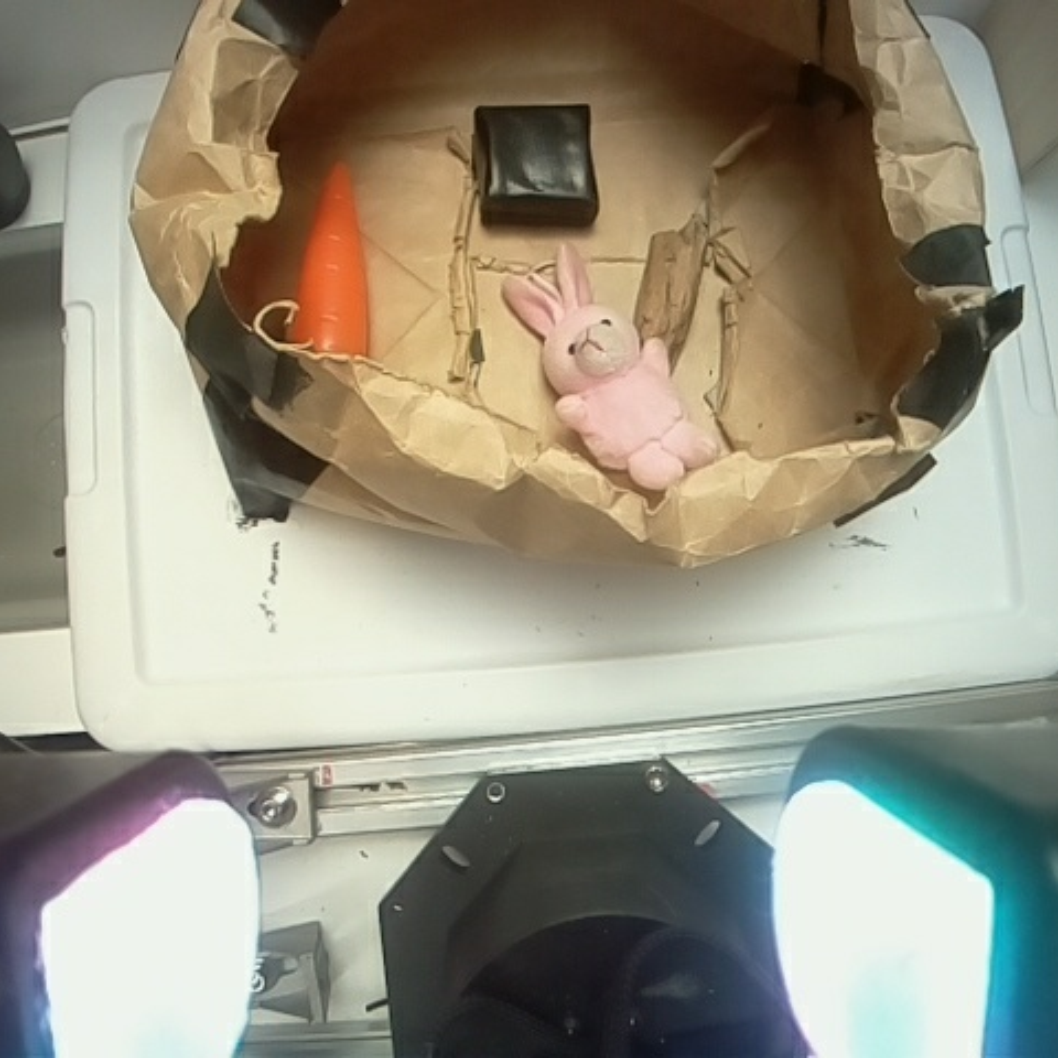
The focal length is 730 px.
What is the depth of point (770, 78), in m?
0.297
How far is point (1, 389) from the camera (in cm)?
30.6
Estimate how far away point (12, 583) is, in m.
0.298
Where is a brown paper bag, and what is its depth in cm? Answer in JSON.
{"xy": [794, 131], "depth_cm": 29.8}
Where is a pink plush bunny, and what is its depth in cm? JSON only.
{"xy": [618, 402], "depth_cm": 27.0}
